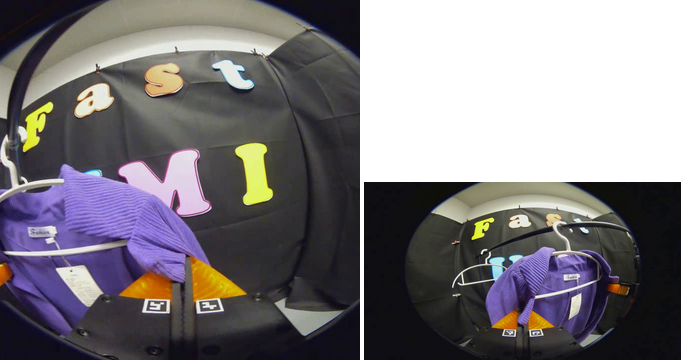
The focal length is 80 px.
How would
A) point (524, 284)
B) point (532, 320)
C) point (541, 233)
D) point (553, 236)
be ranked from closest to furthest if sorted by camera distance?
1. point (532, 320)
2. point (524, 284)
3. point (541, 233)
4. point (553, 236)

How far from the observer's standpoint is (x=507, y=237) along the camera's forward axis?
2.272ft

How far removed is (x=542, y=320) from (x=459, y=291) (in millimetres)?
1021

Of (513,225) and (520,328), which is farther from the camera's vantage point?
(513,225)

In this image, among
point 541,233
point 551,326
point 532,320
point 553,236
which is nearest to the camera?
point 551,326

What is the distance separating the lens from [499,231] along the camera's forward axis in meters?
0.69

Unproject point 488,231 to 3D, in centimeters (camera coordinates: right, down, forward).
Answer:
(-37.0, -51.0, 69.2)

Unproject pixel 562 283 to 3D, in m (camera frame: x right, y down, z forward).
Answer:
(0.096, 0.031, 0.170)

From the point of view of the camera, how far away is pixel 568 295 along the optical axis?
16.7cm

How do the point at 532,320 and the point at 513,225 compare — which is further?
the point at 513,225

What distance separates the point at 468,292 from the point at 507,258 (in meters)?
0.68

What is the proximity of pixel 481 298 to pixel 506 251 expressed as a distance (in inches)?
25.69

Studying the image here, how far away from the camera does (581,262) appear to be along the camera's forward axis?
0.567ft

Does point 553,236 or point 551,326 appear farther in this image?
point 553,236

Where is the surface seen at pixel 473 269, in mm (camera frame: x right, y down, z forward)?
(-525, -43, 732)

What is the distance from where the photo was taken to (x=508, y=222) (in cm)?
68.3

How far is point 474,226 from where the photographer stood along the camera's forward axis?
0.69 metres

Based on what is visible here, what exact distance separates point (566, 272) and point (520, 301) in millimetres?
136

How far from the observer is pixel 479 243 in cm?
70.4

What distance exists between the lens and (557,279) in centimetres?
17.0

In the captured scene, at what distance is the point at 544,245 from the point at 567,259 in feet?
1.83

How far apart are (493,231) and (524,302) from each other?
2.768 ft

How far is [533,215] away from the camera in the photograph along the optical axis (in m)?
0.67
